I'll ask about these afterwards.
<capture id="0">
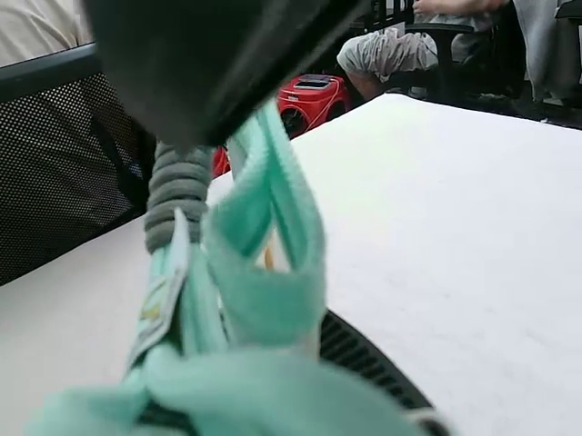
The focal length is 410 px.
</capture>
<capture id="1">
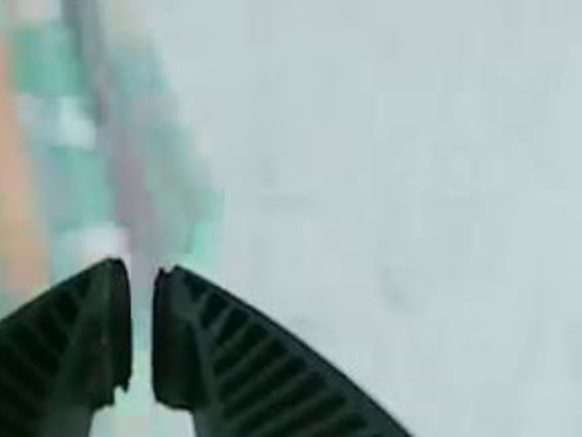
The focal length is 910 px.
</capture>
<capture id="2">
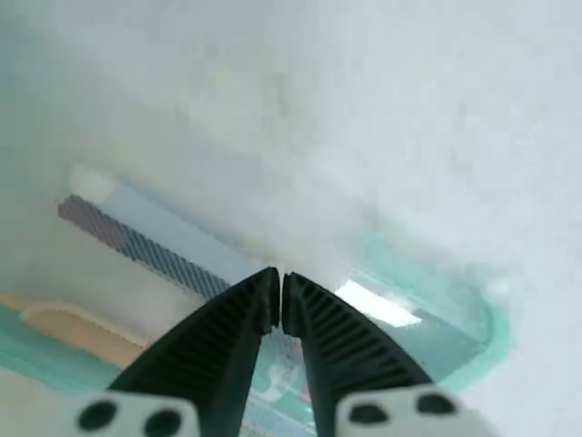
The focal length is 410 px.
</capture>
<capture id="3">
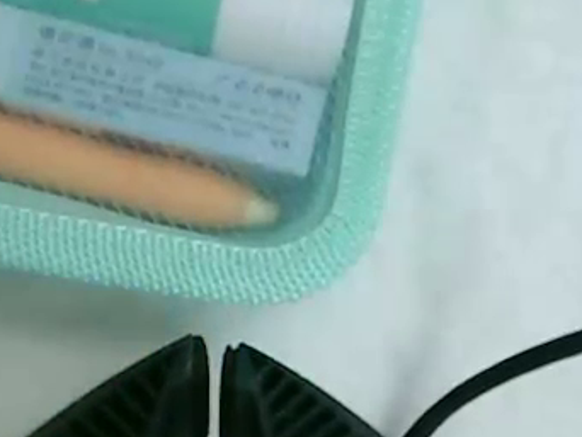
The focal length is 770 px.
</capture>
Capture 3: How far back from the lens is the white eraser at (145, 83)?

0.166 metres.

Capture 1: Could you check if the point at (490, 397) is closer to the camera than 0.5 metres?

Yes.

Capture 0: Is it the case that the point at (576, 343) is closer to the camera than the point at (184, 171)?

No.

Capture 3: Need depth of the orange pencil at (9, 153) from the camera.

0.156 metres.

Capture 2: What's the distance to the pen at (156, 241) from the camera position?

0.167 metres.

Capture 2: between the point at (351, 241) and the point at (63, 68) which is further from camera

The point at (351, 241).

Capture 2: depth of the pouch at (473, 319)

0.181 metres.

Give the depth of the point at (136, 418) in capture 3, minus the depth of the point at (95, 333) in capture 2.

-0.073 metres.

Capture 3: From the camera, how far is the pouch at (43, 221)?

0.141 metres.

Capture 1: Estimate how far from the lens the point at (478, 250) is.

0.298 metres.

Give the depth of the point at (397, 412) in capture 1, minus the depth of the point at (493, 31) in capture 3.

0.056 metres.

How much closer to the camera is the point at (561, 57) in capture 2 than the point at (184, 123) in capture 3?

0.033 metres.

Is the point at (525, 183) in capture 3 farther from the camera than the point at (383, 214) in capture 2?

Yes.

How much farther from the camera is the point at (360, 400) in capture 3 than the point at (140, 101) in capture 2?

0.041 metres.

